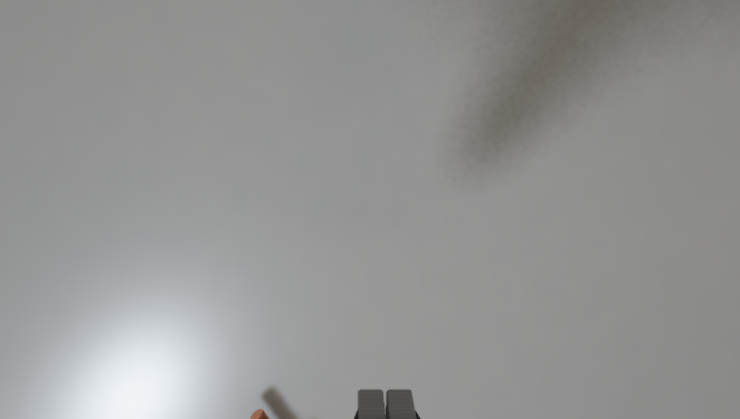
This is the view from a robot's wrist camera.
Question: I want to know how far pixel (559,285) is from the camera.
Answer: Maybe 203 millimeters.

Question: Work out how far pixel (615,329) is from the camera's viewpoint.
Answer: Close to 209 millimeters.

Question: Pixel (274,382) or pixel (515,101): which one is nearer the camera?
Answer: Pixel (515,101) is closest.

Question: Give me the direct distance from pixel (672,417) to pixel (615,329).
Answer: roughly 53 millimeters

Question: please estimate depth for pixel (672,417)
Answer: 223 millimeters or so.

